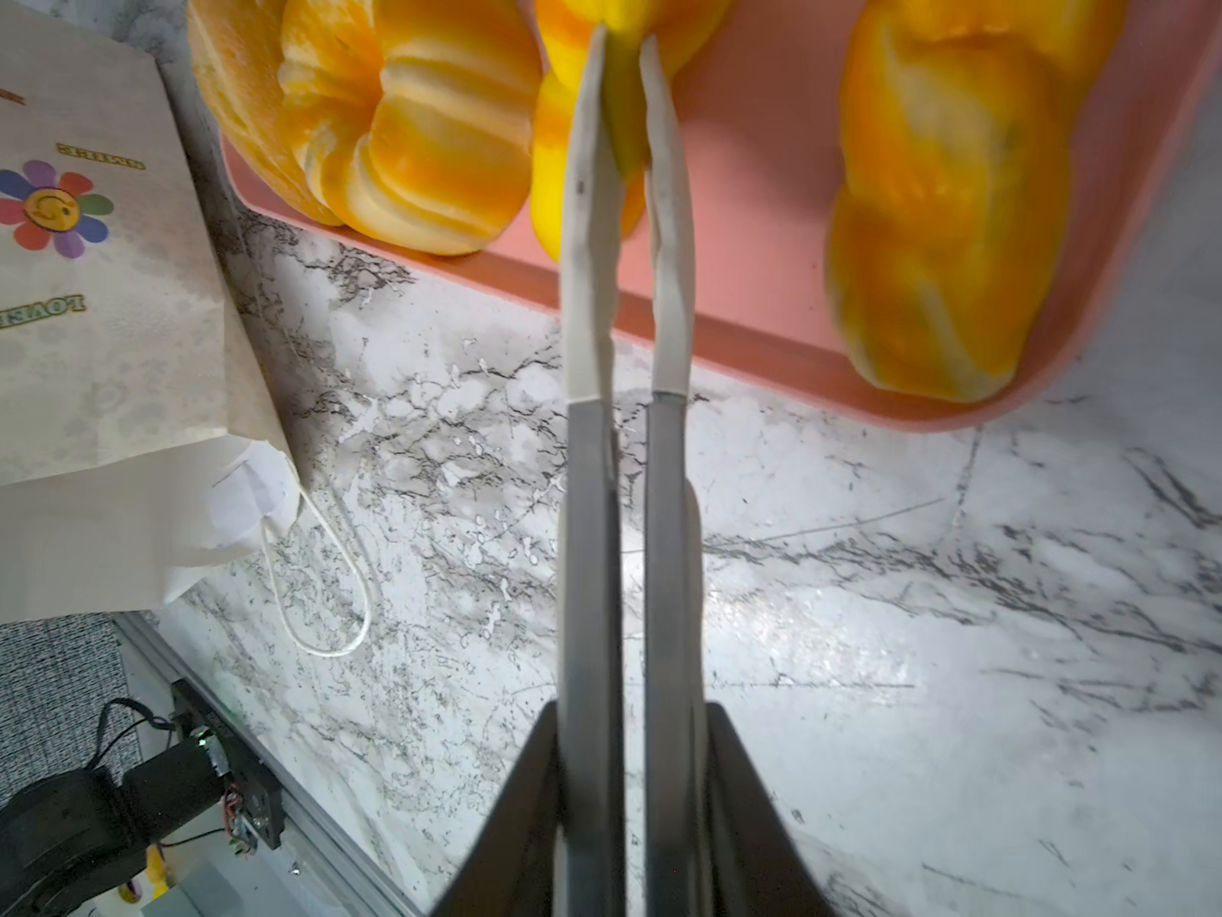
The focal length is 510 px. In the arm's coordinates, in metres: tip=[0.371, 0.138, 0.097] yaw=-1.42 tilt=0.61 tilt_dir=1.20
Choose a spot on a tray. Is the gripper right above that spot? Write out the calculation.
Tray: pixel (759, 90)
Spot straight below the gripper: (770, 562)
Offset right in the image ≈ -0.007 m
Offset up in the image ≈ 0.129 m
Image right, in the arm's axes = (cos(yaw), sin(yaw)) = (cos(-1.42), sin(-1.42)) = (0.150, -0.989)
Image up, in the arm's axes = (-sin(yaw), cos(yaw)) = (0.989, 0.150)
Move = offset right · image right + offset up · image up = -0.007 · (0.150, -0.989) + 0.129 · (0.989, 0.150) = (0.127, 0.026) m
New position = tip + move = (0.371, 0.138) + (0.127, 0.026) = (0.498, 0.164) m
Distance to move = √(0.127² + 0.026²) = 0.130 m
Lined up (within 0.02 m)? 0.130 ≥ 0.02, so no
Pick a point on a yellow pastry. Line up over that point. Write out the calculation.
Yellow pastry: pixel (408, 81)
Spot straight below the gripper: (770, 562)
Offset right in the image ≈ -0.098 m
Offset up in the image ≈ 0.136 m
Image right, in the arm's axes = (cos(yaw), sin(yaw)) = (cos(-1.42), sin(-1.42)) = (0.150, -0.989)
Image up, in the arm's axes = (-sin(yaw), cos(yaw)) = (0.989, 0.150)
Move = offset right · image right + offset up · image up = -0.098 · (0.150, -0.989) + 0.136 · (0.989, 0.150) = (0.120, 0.117) m
New position = tip + move = (0.371, 0.138) + (0.120, 0.117) = (0.491, 0.255) m
Distance to move = √(0.120² + 0.117²) = 0.168 m
Lined up to begin with (within 0.02 m)? 0.168 ≥ 0.02, so no
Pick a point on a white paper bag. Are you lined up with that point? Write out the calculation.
White paper bag: pixel (66, 227)
Spot straight below the gripper: (770, 562)
Offset right in the image ≈ -0.333 m
Offset up in the image ≈ 0.119 m
Image right, in the arm's axes = (cos(yaw), sin(yaw)) = (cos(-1.42), sin(-1.42)) = (0.150, -0.989)
Image up, in the arm's axes = (-sin(yaw), cos(yaw)) = (0.989, 0.150)
Move = offset right · image right + offset up · image up = -0.333 · (0.150, -0.989) + 0.119 · (0.989, 0.150) = (0.068, 0.347) m
New position = tip + move = (0.371, 0.138) + (0.068, 0.347) = (0.439, 0.485) m
Distance to move = √(0.068² + 0.347²) = 0.354 m
Lined up (within 0.02 m)? 0.354 ≥ 0.02, so no
